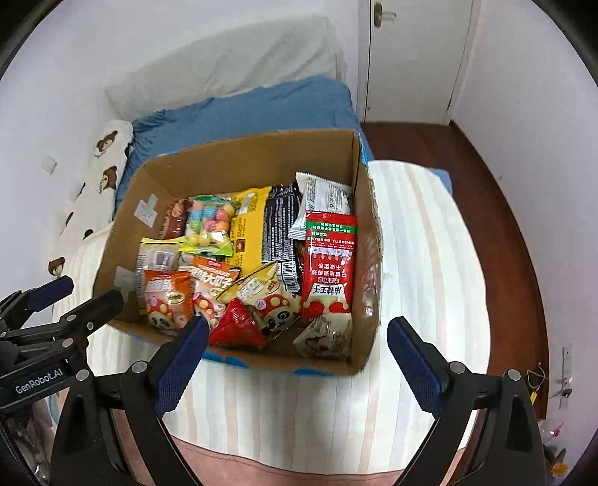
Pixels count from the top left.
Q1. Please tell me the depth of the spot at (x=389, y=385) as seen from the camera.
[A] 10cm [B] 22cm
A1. [B]

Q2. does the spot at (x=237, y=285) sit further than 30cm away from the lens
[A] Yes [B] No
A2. [B]

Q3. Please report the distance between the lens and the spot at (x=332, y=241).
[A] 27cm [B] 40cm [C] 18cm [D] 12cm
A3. [A]

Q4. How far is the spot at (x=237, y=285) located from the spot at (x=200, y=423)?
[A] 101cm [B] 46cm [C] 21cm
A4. [C]

